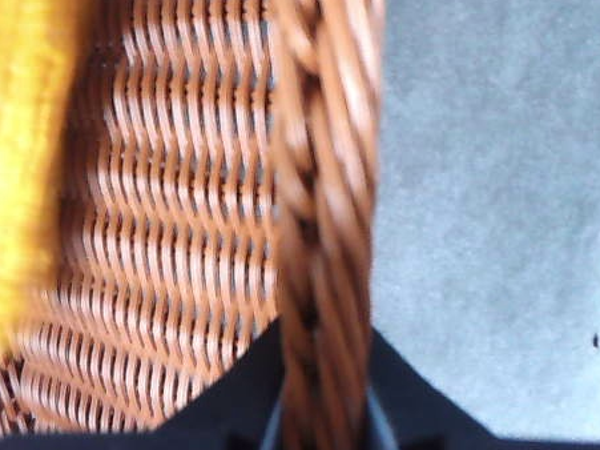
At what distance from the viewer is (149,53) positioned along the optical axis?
178mm

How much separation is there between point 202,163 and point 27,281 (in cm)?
7.1

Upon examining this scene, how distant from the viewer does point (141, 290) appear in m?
0.190

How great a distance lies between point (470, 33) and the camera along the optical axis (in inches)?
8.75

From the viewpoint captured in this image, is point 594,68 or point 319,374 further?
point 594,68

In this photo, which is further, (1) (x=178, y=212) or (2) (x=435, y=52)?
(2) (x=435, y=52)

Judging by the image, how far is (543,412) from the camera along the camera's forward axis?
241mm

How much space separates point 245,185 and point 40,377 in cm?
11.2

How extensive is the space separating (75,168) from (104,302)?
44 mm

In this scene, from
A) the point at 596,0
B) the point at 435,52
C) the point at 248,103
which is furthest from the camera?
the point at 435,52

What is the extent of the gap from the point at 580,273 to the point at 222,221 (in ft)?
0.462

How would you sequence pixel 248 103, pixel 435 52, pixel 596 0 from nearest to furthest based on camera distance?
pixel 248 103
pixel 596 0
pixel 435 52

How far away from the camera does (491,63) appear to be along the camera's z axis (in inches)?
8.73

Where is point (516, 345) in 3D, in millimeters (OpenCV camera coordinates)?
(87, 48, 239)

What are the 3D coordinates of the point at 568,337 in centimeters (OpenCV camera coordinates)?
(10.5, 4.4, 23.2)

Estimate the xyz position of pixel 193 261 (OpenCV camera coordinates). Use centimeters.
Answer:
(-3.1, 1.1, 17.8)

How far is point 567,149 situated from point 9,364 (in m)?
0.220

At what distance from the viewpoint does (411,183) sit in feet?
0.793

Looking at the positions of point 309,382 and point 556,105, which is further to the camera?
point 556,105

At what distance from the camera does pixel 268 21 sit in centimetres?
15.5

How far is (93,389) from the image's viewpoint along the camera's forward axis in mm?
205

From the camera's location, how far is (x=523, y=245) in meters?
0.231

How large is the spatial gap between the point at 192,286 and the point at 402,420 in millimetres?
107
